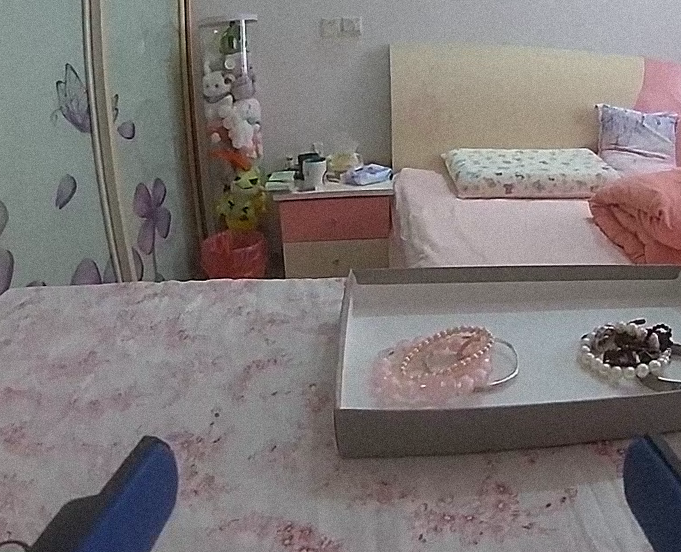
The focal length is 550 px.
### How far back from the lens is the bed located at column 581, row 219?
165 cm from the camera.

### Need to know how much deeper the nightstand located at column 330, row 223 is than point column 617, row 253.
73 cm more distance.

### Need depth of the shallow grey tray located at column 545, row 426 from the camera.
Depth: 28 cm.

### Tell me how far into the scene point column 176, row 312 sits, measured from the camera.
Roughly 50 cm from the viewpoint.

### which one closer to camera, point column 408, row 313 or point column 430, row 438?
Looks like point column 430, row 438.

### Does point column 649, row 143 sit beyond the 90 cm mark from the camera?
yes

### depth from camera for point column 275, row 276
Somewhere near 229 cm.

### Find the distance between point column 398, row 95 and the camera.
Somewhere near 219 cm.

